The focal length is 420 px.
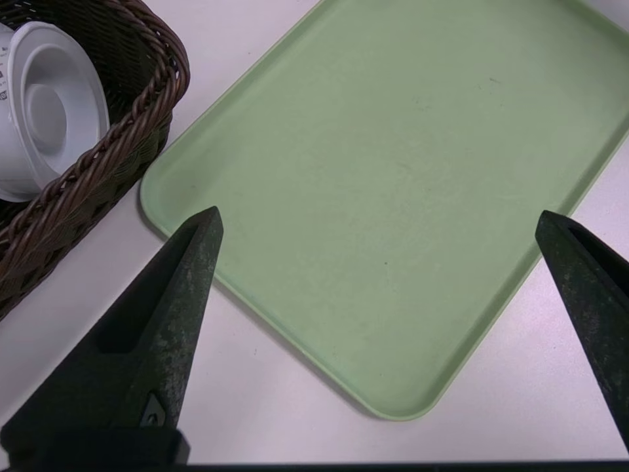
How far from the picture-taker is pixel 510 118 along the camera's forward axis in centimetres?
34.0

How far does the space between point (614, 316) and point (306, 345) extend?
23.9cm

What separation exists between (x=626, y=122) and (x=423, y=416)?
29.6 centimetres

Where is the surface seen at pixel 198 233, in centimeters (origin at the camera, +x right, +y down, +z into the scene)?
(-2.9, -0.1, 11.0)

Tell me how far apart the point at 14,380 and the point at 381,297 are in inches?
10.38

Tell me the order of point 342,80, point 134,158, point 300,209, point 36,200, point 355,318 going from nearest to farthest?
point 36,200 → point 134,158 → point 355,318 → point 300,209 → point 342,80

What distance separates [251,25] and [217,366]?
283mm

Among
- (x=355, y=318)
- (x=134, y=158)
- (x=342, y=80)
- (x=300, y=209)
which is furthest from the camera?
(x=342, y=80)

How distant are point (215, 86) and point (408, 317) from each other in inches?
9.61

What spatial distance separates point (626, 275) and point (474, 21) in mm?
347

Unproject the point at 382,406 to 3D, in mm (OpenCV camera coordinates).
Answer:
(48, 119, 292)

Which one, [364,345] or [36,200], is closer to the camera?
[36,200]

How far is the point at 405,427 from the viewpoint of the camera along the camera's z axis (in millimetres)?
289

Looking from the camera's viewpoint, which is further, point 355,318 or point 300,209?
point 300,209

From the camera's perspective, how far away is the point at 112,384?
7.0 cm

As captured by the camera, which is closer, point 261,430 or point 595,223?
point 261,430

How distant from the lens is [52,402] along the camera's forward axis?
0.223ft

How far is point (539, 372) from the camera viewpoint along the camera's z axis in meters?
0.294

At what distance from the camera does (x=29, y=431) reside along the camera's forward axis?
0.209 ft

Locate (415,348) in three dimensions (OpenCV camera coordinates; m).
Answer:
(0.074, 0.081, 0.300)

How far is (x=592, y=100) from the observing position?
0.342 meters

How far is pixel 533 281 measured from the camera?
0.309 meters

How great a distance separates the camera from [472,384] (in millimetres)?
294
